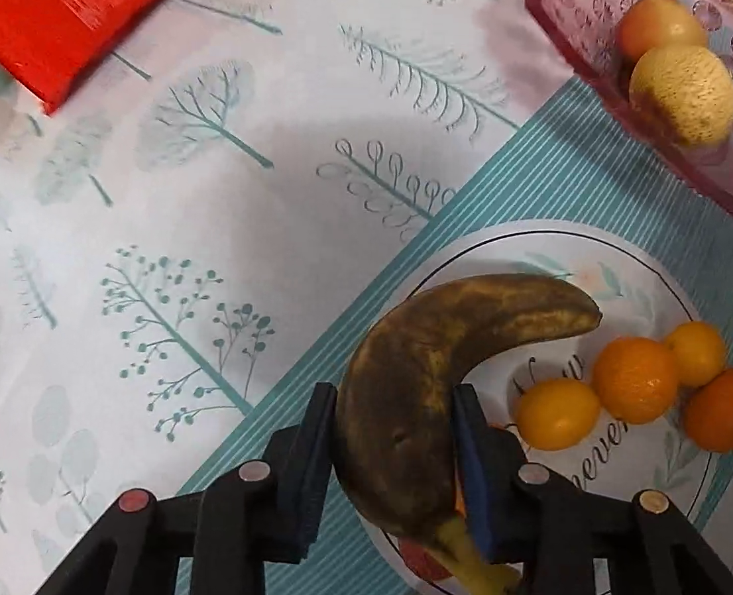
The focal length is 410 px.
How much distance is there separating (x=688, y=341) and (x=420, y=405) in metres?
0.141

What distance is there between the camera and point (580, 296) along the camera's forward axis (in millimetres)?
149

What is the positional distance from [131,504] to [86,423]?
0.540ft

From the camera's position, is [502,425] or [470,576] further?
[502,425]

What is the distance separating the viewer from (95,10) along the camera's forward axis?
22.4 centimetres

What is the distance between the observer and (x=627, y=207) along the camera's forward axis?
0.627 feet

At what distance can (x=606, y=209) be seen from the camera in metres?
0.192

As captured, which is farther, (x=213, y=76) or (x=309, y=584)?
(x=213, y=76)

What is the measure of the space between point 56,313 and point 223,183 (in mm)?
139

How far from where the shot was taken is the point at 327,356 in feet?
0.606

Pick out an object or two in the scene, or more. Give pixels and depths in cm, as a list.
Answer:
- plate (642,268): 18.1 cm

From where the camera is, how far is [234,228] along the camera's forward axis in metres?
0.207

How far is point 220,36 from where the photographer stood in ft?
0.839

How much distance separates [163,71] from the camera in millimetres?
252

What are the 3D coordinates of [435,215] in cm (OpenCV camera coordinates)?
(3.4, -4.1, 19.9)

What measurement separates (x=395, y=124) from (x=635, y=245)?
0.494 ft

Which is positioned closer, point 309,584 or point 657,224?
point 309,584

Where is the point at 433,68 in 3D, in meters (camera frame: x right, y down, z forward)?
(0.041, -0.145, 0.226)
